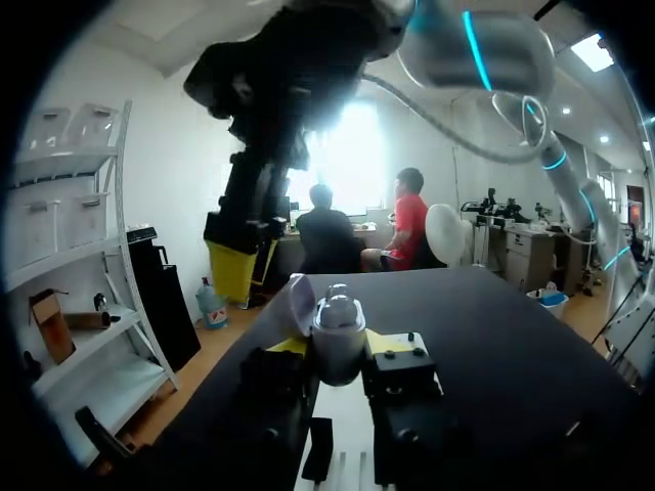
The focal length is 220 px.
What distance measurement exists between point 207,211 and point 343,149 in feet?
6.058

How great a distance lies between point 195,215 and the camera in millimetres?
1858

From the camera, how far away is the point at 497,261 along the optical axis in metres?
1.748

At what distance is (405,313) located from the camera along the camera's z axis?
427mm

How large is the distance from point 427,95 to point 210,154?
2823 mm

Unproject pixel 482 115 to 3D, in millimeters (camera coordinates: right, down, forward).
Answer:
(1928, -1798, 1945)

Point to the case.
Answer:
[338,331]

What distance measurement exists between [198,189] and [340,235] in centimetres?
159.9

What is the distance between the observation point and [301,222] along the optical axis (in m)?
1.703

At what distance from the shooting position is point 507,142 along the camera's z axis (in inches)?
69.57

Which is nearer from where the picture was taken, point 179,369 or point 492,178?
point 179,369

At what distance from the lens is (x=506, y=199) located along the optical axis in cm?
196.3

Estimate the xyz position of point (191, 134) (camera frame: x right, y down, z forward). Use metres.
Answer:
(-1.539, -1.228, 1.650)

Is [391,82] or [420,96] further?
[420,96]

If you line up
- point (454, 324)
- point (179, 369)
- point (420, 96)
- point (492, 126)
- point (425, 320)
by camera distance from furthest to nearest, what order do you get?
1. point (420, 96)
2. point (492, 126)
3. point (179, 369)
4. point (425, 320)
5. point (454, 324)

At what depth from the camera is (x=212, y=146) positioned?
6.620 ft

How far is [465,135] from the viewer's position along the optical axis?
2.333m

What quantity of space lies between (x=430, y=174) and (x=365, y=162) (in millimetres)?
884
